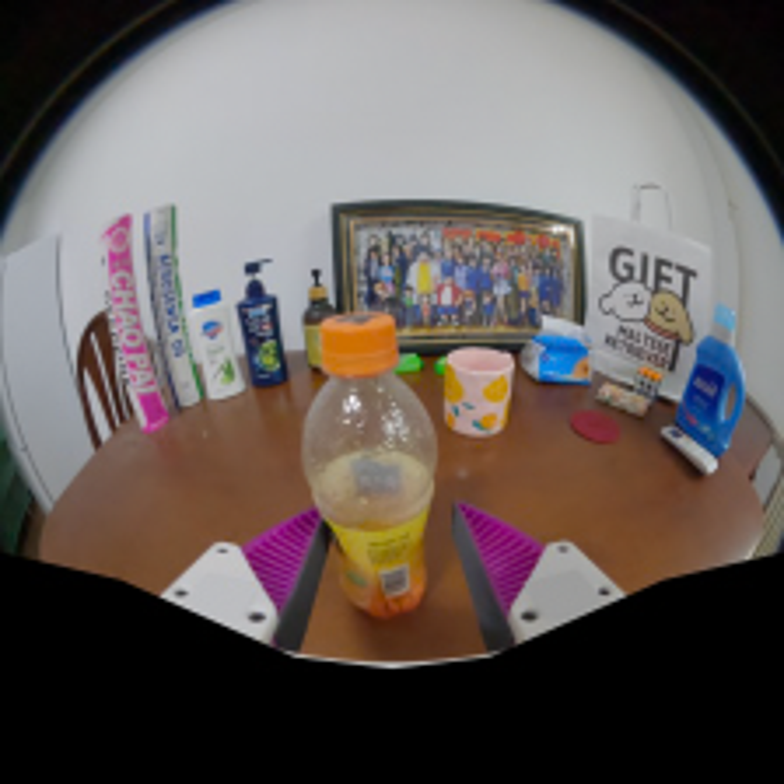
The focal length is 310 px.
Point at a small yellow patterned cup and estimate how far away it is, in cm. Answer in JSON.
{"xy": [481, 390], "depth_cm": 36.8}
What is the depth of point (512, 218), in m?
0.594
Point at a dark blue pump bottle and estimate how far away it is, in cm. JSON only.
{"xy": [264, 330], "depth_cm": 52.0}
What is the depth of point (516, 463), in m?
0.348
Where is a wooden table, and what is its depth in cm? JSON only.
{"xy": [194, 474], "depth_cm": 33.6}
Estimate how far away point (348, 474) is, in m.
0.115
